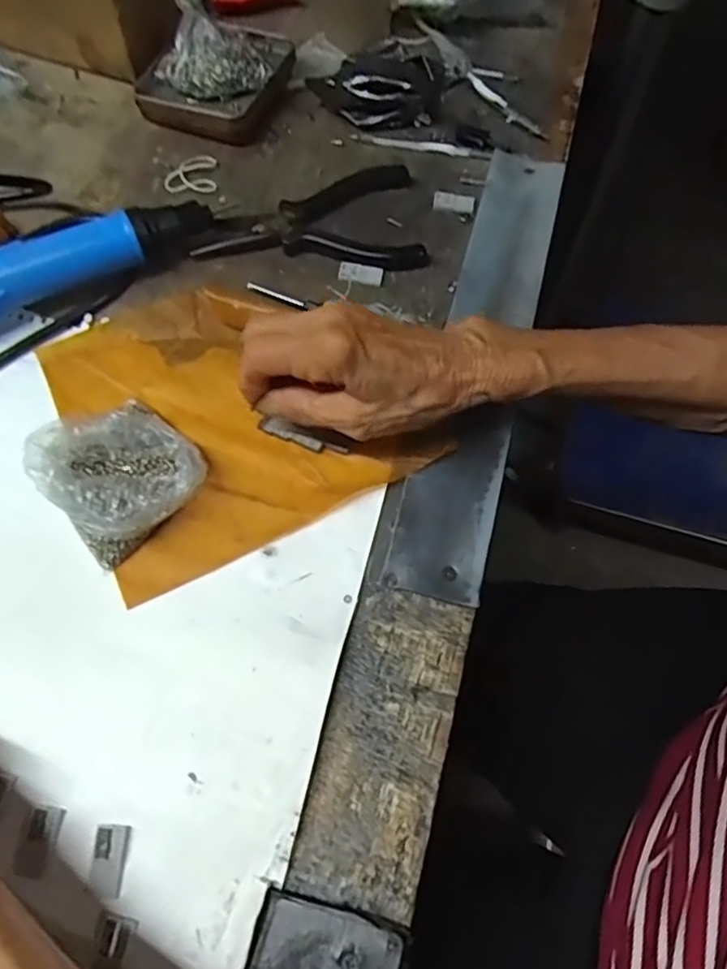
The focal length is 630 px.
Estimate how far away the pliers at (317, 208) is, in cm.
43.7
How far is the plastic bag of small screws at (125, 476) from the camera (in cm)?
33.3
